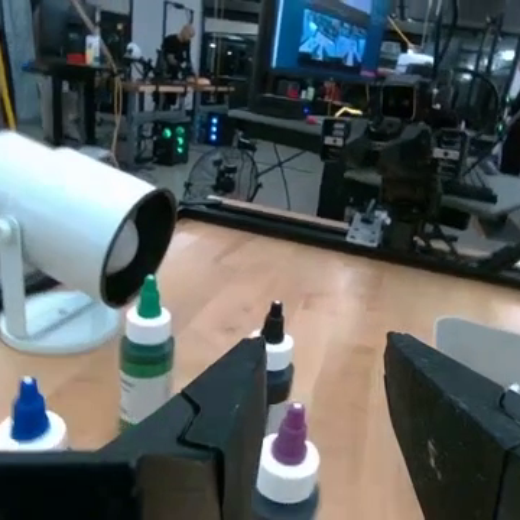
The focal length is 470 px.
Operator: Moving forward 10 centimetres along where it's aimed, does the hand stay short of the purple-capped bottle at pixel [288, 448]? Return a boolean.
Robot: false
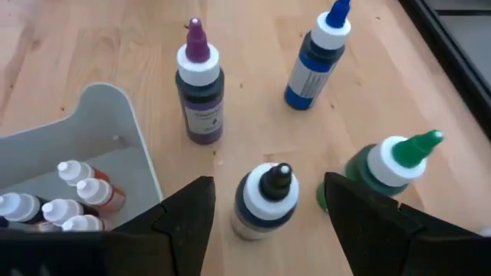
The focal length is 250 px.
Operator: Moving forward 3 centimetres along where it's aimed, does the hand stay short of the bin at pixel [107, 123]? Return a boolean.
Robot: true
